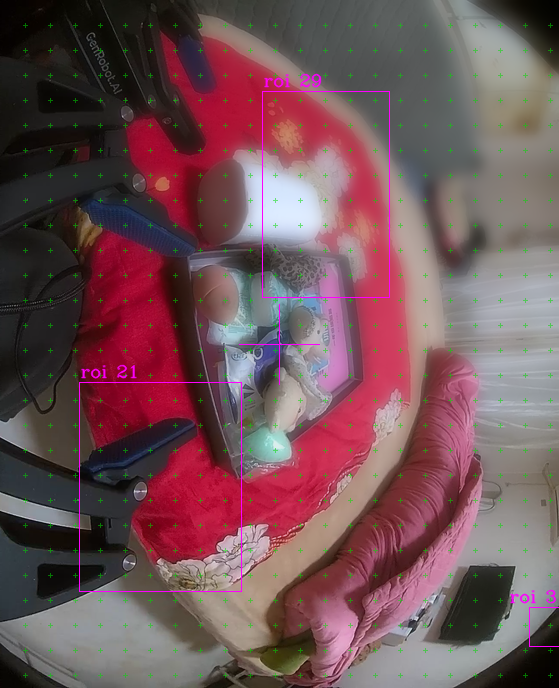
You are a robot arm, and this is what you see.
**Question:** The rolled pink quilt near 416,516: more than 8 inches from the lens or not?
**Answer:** Yes.

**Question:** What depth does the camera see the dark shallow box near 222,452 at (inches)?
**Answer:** 9.6 inches.

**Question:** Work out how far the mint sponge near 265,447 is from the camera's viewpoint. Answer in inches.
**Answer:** 9.5 inches.

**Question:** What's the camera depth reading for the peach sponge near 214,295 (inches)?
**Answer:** 8.1 inches.

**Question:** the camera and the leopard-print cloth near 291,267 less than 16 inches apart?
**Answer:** Yes.

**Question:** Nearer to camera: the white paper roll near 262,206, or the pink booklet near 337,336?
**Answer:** The white paper roll.

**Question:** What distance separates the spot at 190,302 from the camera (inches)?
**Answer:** 8.6 inches.

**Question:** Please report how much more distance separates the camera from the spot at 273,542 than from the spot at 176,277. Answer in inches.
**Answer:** 3.5 inches.

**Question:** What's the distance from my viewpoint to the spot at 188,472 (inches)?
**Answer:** 9.2 inches.

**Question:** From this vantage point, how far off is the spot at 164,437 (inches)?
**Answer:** 3.6 inches.

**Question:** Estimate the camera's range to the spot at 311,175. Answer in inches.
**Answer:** 16.8 inches.

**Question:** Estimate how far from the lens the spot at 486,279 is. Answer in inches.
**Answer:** 75.8 inches.

